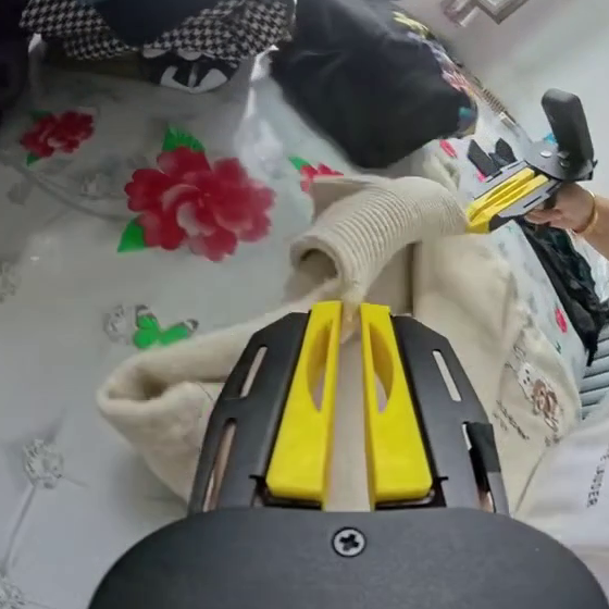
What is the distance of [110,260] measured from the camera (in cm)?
23.8

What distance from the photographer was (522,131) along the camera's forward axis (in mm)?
1540

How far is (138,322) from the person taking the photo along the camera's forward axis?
0.23 m

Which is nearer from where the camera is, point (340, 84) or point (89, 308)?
point (89, 308)

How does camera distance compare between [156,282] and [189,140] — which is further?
[189,140]

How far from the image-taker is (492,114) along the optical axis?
136.6 cm

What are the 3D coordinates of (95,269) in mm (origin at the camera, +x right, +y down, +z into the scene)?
(-178, -29, 229)

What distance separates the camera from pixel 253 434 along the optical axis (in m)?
0.07

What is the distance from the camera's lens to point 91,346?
8.21 inches

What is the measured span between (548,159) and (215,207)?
1.276 feet

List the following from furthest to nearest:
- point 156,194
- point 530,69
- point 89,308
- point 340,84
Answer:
point 530,69
point 340,84
point 156,194
point 89,308

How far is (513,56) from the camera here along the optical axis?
4.366ft

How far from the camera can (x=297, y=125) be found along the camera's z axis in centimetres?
41.9

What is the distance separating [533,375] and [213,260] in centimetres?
52.6

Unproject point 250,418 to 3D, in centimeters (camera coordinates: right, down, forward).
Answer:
(-1.5, 3.0, 7.8)

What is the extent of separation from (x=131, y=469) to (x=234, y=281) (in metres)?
0.18

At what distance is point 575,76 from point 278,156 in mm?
2239

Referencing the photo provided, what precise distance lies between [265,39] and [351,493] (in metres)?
0.48

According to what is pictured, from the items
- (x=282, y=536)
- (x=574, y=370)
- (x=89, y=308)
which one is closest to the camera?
(x=282, y=536)

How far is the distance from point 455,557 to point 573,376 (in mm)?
849

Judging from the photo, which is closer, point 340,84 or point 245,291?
point 245,291

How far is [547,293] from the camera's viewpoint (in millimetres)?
655

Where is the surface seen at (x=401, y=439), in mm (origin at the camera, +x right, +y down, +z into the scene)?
(23, 34, 69)
